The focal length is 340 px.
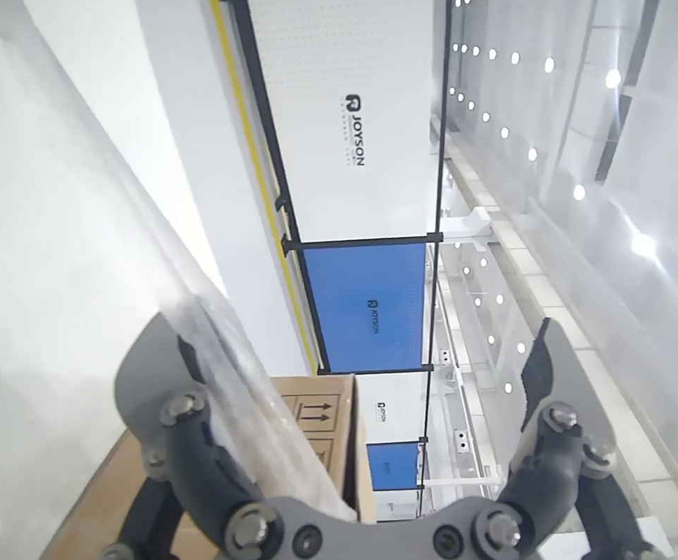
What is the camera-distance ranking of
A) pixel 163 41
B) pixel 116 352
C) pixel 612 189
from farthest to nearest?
pixel 612 189, pixel 163 41, pixel 116 352

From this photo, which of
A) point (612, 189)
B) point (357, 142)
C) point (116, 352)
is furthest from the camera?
point (612, 189)

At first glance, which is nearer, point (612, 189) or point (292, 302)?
point (292, 302)

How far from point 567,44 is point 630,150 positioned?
3.405 metres

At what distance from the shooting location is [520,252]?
923.7cm

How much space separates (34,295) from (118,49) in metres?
0.190

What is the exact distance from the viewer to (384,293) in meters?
2.723

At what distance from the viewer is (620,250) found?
652.4cm

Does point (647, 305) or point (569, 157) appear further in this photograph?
point (569, 157)

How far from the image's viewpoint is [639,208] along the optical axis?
19.965ft

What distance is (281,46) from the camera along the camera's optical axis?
1878mm

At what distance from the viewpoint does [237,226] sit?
185.0 cm

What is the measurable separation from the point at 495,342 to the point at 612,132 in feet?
19.440

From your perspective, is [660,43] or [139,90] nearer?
[139,90]

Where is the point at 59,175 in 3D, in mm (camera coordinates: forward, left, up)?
(214, 165, 62)

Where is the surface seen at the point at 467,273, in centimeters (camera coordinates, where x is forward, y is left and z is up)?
(1051.5, -415.9, 22.6)

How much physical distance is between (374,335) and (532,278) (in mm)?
7499

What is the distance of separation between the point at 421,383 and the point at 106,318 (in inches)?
130.89

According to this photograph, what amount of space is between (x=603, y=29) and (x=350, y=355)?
901.2 centimetres

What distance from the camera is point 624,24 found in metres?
6.028

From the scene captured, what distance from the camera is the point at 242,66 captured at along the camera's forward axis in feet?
6.420

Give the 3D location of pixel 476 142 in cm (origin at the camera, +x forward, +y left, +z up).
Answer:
(1143.5, -475.6, 477.6)

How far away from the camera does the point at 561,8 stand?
767.0cm
